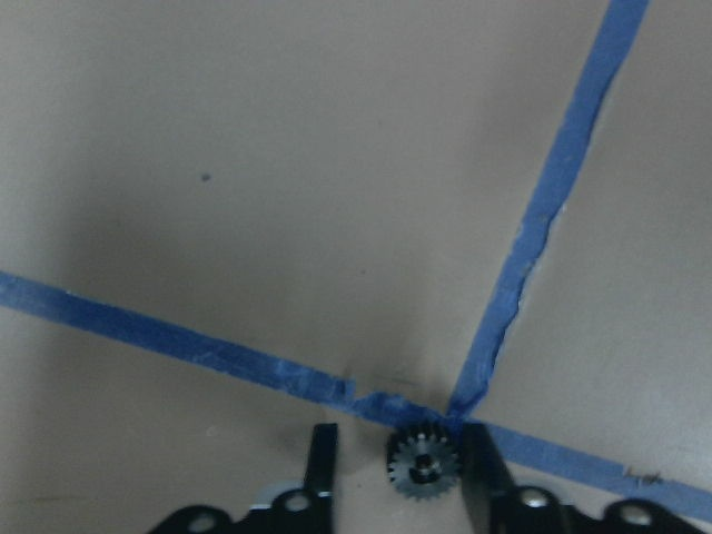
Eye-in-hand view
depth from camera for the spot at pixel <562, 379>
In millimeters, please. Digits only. 155
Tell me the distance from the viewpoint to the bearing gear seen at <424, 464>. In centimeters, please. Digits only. 15.2
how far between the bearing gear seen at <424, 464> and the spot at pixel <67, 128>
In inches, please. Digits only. 5.5
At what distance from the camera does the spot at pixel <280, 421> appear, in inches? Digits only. 6.2
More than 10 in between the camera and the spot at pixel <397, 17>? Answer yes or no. No.
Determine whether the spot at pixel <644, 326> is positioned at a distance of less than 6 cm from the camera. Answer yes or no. No.
